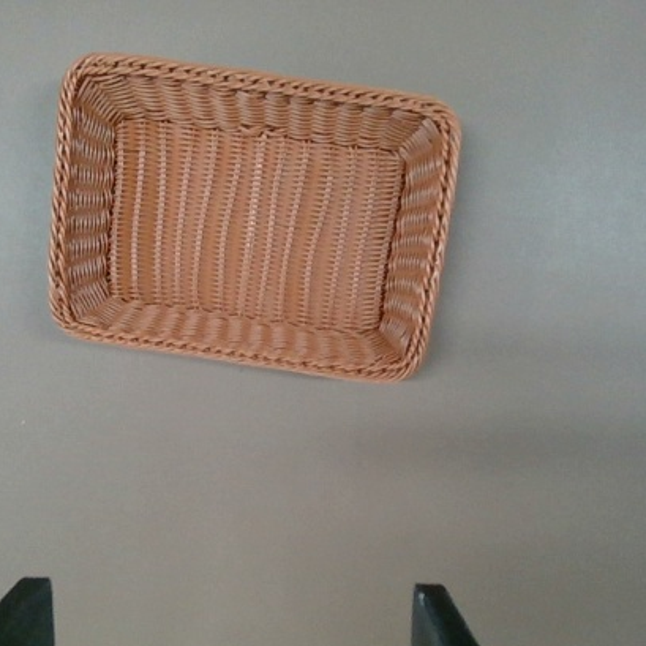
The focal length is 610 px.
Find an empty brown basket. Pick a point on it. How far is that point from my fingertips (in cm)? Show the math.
Where the fingertips would meet: pixel (233, 617), depth ≈ 16.4 cm
Empty brown basket: pixel (78, 236), depth ≈ 56.3 cm
Forward = object depth − fingertip depth = 56.3 − 16.4 = 39.9 cm
Right of the fingertips ≈ -16.8 cm
Down from the fingertips ≈ -20.0 cm
Straight-line distance = √(forward² + right² + down²) = √(39.9² + (-16.8)² + (-20.0)²) = 47.7 cm
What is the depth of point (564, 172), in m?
0.57
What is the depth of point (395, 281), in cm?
58.1
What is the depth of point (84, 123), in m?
0.54
